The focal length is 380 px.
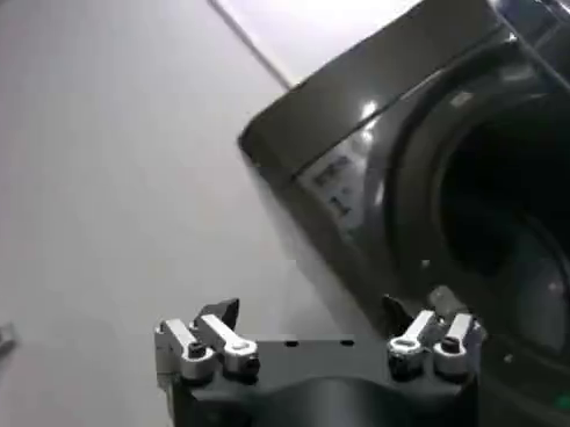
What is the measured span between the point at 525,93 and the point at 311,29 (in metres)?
1.279

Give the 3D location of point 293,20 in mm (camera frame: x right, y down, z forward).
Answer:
(38, -864, 1720)

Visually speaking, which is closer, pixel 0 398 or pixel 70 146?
pixel 0 398

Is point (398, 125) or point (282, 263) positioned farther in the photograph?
point (282, 263)

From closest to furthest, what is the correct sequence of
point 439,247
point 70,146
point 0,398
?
point 439,247
point 0,398
point 70,146

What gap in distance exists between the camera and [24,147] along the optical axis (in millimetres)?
1675

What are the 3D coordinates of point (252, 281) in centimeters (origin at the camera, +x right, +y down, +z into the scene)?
(-11.2, 23.7, 133.8)

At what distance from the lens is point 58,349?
4.431ft

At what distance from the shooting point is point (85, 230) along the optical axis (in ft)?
4.906

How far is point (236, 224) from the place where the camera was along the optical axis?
1.418m

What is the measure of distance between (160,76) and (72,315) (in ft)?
3.432

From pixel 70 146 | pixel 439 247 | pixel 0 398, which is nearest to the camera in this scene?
pixel 439 247

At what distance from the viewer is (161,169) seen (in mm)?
1542

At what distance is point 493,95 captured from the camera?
0.608 meters

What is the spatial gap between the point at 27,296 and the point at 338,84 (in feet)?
4.622

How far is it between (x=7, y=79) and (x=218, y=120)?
3.573 feet

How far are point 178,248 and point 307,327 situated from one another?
54.9cm

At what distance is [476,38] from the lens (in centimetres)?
65.1

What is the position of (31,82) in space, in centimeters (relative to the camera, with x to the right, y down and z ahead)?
(-116.9, -60.3, 180.6)

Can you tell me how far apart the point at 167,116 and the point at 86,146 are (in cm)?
36.4

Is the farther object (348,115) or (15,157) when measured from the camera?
(15,157)

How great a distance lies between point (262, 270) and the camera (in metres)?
1.344

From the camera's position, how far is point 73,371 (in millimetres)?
1320
